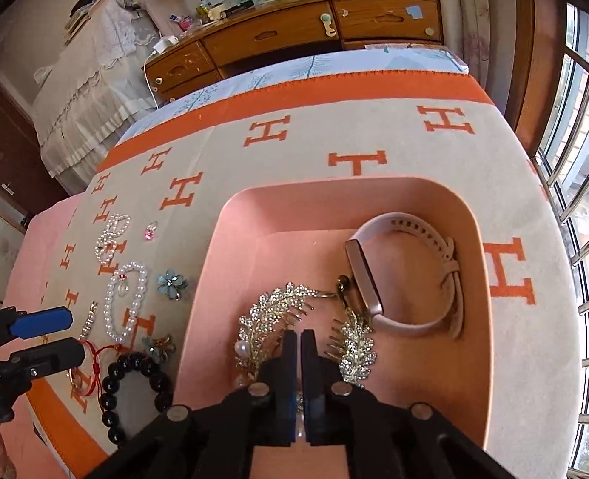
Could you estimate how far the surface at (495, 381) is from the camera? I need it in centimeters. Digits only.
8.9

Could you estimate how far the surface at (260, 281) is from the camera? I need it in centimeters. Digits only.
16.0

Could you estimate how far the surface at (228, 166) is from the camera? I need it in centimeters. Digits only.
24.1

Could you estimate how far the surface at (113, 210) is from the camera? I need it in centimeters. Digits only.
29.4

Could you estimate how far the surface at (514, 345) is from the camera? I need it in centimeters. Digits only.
9.4

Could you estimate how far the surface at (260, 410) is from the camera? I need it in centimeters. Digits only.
6.7

